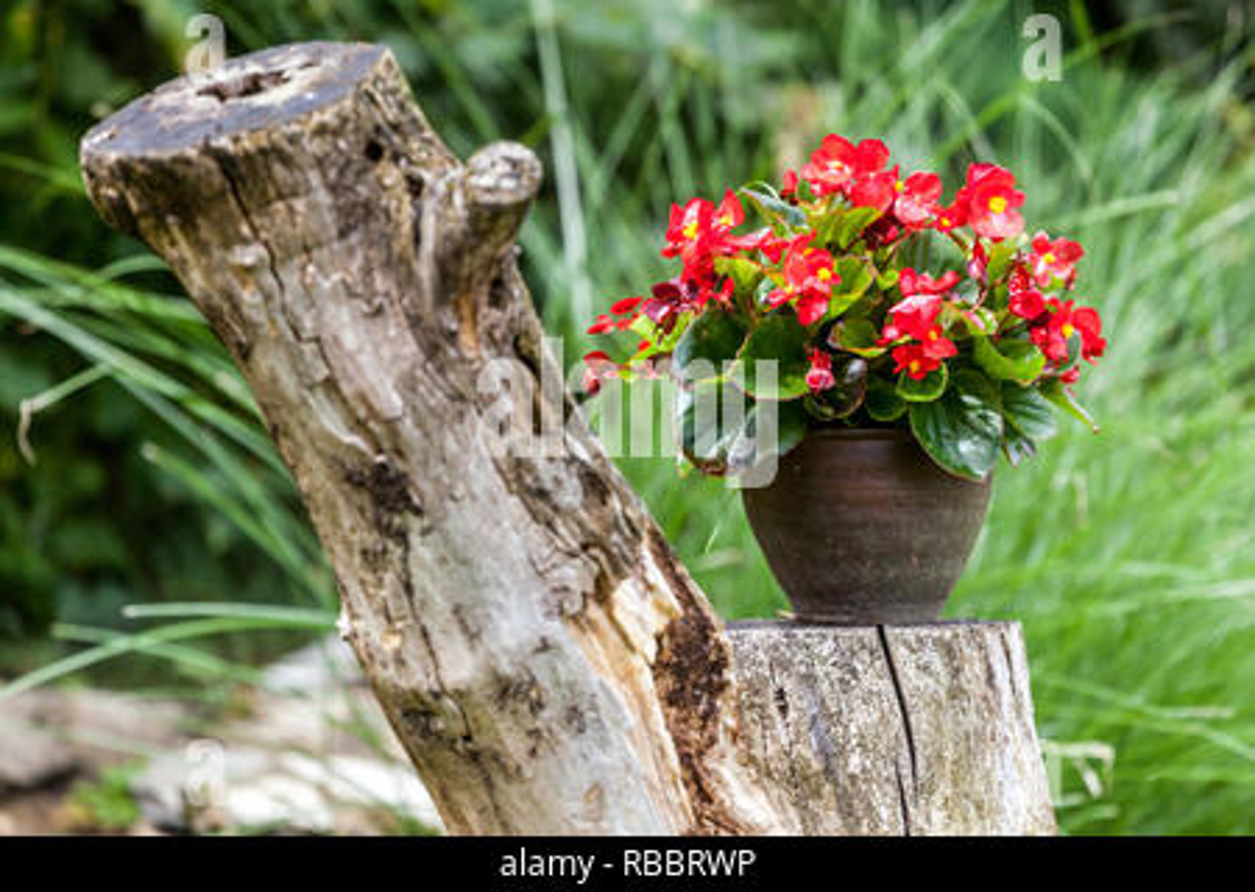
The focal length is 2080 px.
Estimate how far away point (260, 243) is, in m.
0.850
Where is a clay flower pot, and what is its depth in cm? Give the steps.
Pixel: (865, 528)
Edge pixels: (746, 511), (974, 542)
Size in pixels = √((974 - 746)² + (542 - 511)²) = 230 px
Actual size ≈ 11.5 cm
Depth = focal length · actual size / size in pixels = 2080 · 11.5 / 230 = 104.0 cm
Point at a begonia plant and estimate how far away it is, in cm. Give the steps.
Pixel: (865, 313)
Edge pixels: (614, 302), (1100, 324)
Size in pixels = √((1100 - 614)² + (324 - 302)²) = 486 px
Actual size ≈ 23.9 cm
Depth = focal length · actual size / size in pixels = 2080 · 23.9 / 486 = 102.3 cm
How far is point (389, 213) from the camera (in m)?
0.859
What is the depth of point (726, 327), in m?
1.031
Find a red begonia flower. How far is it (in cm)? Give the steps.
Pixel: (807, 280)
Edge pixels: (804, 324), (807, 235)
Size in pixels = √((807 - 804)² + (324 - 235)²) = 89 px
Actual size ≈ 4.2 cm
Depth = focal length · actual size / size in pixels = 2080 · 4.2 / 89 = 98.2 cm
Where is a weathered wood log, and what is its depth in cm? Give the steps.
Pixel: (425, 472)
Edge pixels: (199, 79), (709, 832)
Size in pixels = √((709 - 199)² + (832 - 79)²) = 909 px
Actual size ≈ 38.0 cm
Depth = focal length · actual size / size in pixels = 2080 · 38.0 / 909 = 87.0 cm
